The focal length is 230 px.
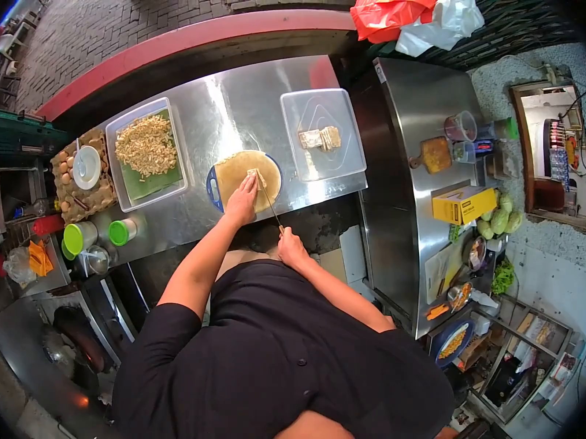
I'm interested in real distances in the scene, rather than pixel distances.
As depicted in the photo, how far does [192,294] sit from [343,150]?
712 millimetres

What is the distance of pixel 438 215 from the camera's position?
2.882 ft

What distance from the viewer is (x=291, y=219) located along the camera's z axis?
1.588 metres

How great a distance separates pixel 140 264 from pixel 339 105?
5.003 feet

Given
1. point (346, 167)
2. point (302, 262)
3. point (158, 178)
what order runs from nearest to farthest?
point (302, 262) < point (158, 178) < point (346, 167)

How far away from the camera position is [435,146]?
2.786ft

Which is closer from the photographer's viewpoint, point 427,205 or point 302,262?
point 302,262

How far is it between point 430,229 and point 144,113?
131.3cm

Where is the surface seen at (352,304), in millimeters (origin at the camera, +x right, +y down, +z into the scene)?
(139, 195, 482)

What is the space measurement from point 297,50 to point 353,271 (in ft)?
5.272

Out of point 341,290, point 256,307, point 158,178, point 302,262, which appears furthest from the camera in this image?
point 158,178

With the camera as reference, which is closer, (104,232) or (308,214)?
(104,232)

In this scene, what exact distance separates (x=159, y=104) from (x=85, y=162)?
35.5cm

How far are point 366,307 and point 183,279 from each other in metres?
0.402

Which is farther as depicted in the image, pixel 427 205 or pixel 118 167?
pixel 427 205

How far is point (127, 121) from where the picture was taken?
2.052 ft

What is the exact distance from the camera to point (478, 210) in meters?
0.766

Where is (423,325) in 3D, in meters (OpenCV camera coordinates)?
(0.765, 0.614, 1.041)

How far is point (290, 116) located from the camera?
2.485 ft

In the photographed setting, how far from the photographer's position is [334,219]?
1669 millimetres

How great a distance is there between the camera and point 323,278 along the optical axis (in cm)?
55.1

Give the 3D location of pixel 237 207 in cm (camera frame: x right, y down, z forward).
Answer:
(-16.2, -3.5, 64.3)

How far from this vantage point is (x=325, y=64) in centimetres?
78.2
